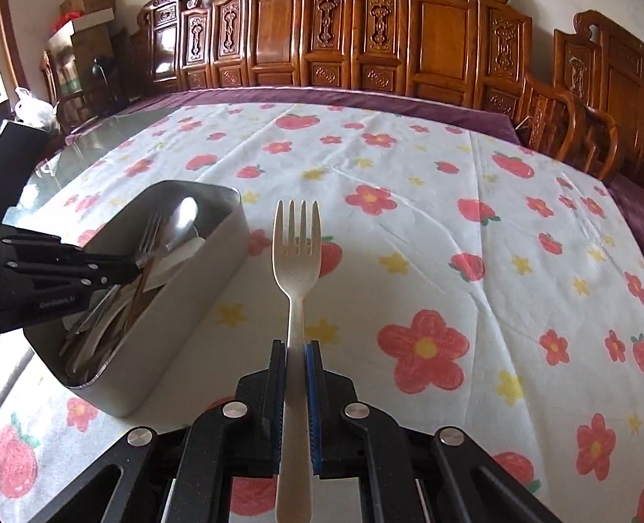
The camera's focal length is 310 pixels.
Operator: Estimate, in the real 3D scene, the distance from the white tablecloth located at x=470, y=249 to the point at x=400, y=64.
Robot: ~1.031 metres
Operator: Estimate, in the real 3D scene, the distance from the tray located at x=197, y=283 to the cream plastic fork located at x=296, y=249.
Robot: ~0.088 metres
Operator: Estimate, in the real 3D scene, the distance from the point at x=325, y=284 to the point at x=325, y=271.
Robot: ~0.014 metres
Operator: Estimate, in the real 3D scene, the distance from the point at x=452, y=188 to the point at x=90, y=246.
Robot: ~0.401 metres
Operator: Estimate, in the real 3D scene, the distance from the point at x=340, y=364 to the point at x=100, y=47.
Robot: ~2.182 metres
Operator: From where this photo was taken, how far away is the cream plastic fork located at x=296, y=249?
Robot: ~0.172 metres
